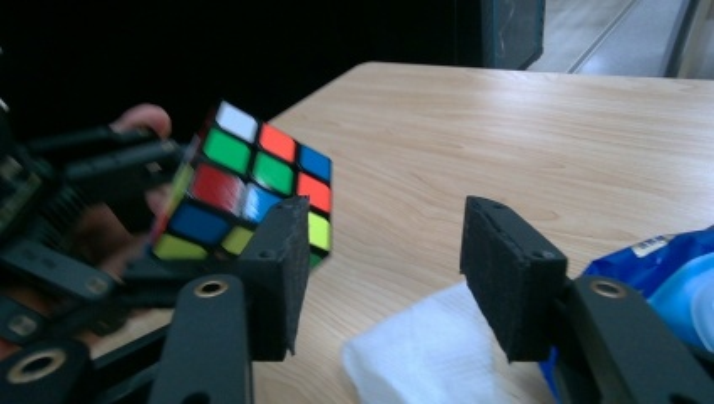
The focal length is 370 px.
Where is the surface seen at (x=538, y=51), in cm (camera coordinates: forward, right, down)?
(185.0, 92.7, -76.6)

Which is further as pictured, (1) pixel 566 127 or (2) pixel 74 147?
(1) pixel 566 127

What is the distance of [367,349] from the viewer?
9.15 inches

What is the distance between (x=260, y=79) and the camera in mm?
1165

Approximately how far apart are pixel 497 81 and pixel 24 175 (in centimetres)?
47.9

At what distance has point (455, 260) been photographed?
0.896ft

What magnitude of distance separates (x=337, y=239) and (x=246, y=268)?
0.833 feet

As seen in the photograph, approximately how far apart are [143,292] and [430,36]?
138.4cm

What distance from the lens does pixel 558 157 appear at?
332mm

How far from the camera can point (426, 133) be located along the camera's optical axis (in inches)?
16.55

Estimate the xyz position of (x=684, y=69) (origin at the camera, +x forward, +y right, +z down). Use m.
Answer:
(1.304, 1.178, -0.473)

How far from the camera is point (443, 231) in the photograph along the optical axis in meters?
0.298

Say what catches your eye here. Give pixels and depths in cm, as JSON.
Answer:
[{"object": "wipe", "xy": [416, 357], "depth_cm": 22.0}]

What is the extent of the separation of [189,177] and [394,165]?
284 mm

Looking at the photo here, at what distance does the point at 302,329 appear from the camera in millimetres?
260

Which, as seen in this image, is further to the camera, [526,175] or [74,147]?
[526,175]

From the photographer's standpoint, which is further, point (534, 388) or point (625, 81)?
point (625, 81)

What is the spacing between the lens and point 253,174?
0.136m
